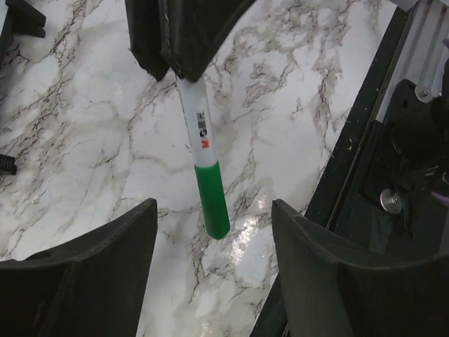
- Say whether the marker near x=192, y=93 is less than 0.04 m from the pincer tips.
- No.
